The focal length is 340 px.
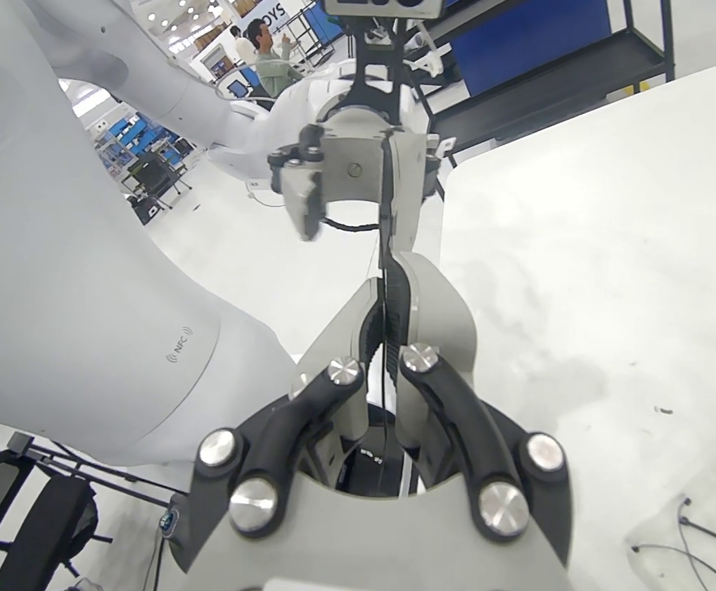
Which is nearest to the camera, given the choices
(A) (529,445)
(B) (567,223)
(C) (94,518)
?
(A) (529,445)

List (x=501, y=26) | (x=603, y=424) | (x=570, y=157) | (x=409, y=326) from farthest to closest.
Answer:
(x=501, y=26) → (x=570, y=157) → (x=603, y=424) → (x=409, y=326)

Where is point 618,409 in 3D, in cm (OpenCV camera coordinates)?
(21.0, 9.2, 26.2)

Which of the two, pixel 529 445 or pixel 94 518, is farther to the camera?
pixel 94 518

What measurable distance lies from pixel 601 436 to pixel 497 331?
134 mm

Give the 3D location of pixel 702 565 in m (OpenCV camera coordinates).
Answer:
(0.212, 0.168, 0.185)

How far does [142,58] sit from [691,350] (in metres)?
0.620

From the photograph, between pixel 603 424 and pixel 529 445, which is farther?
pixel 603 424

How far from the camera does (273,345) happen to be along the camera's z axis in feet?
1.533

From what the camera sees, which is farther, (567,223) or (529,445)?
(567,223)

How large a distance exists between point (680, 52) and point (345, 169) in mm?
2363

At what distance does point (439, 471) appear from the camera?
0.081m

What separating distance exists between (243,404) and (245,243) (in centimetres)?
237.2

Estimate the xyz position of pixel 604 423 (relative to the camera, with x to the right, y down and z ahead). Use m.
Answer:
(0.197, 0.103, 0.261)

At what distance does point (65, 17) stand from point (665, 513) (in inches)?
25.63

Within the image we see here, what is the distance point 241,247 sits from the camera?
2.605 m

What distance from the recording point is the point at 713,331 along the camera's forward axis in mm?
252

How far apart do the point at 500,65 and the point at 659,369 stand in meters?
1.486

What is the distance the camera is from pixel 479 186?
52.8 centimetres

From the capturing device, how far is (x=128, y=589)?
1286mm

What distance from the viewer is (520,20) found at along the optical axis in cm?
115.8

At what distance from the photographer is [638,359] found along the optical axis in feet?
0.895

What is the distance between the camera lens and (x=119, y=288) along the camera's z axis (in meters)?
0.280
